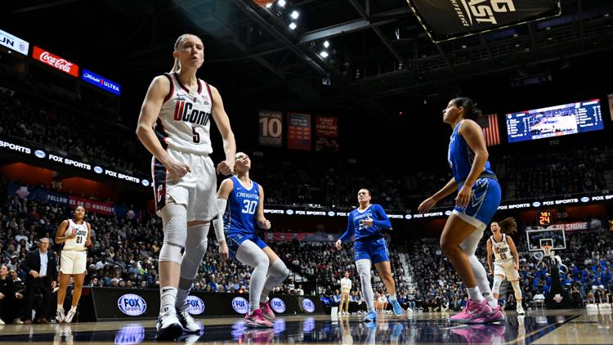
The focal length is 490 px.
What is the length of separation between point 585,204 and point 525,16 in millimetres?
25668

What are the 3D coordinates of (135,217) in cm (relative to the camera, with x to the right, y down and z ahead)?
(-870, 226, 2483)

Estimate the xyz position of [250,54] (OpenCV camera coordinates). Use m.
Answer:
(-2.53, -5.33, 22.05)

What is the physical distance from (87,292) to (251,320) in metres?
5.66

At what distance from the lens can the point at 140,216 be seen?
25.2m

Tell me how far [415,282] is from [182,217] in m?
28.6

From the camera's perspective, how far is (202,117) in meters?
3.62

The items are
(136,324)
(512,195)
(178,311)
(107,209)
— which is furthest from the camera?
(512,195)

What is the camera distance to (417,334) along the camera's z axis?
3150 millimetres

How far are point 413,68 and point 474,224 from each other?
20599 millimetres

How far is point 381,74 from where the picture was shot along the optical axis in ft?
81.0

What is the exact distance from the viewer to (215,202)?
3.67 meters

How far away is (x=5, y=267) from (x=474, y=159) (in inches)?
361

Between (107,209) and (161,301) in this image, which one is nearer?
(161,301)

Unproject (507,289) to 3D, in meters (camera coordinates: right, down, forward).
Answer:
(8.83, 5.14, 21.42)

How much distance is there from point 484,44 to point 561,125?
46.5 feet

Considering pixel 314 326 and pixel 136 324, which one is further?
pixel 136 324

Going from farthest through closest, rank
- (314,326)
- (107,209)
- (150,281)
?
(107,209) → (150,281) → (314,326)

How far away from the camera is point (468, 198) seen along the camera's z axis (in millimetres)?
4133

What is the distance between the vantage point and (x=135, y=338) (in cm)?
338

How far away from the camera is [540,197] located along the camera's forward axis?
30.9 meters

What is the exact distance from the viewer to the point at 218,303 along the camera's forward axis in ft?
37.5

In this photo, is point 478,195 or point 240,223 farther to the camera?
point 240,223
